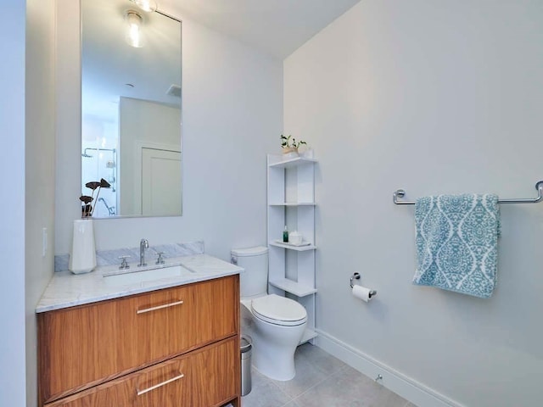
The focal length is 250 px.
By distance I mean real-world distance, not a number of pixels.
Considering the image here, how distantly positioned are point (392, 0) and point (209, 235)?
2086 mm

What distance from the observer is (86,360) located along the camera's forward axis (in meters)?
1.03

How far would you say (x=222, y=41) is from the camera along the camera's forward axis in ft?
6.99

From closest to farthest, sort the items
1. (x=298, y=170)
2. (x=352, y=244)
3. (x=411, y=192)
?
(x=411, y=192) < (x=352, y=244) < (x=298, y=170)

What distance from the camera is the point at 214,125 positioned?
2.07 meters

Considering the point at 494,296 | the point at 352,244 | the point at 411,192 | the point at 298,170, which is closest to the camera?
the point at 494,296

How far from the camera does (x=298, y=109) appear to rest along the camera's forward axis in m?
2.38

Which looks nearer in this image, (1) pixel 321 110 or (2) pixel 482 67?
(2) pixel 482 67

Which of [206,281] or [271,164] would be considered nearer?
[206,281]

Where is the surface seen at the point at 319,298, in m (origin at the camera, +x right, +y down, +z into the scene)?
(0.42, 0.83, 2.17)

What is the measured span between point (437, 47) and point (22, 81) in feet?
6.29

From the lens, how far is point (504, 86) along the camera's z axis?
121 cm

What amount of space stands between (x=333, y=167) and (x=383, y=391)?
159 cm

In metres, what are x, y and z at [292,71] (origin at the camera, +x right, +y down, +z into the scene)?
(0.20, -1.29, 2.45)

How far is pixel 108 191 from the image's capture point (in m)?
1.62

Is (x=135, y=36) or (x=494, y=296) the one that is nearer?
(x=494, y=296)

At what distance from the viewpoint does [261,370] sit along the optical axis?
1.82 m

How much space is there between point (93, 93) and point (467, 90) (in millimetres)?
2193

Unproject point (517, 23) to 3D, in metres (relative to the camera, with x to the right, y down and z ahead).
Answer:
(1.15, -0.85, 1.17)

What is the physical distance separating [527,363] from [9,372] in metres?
1.98

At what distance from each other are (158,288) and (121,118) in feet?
3.97

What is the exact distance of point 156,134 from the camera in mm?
1812

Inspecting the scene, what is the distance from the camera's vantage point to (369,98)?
179 centimetres
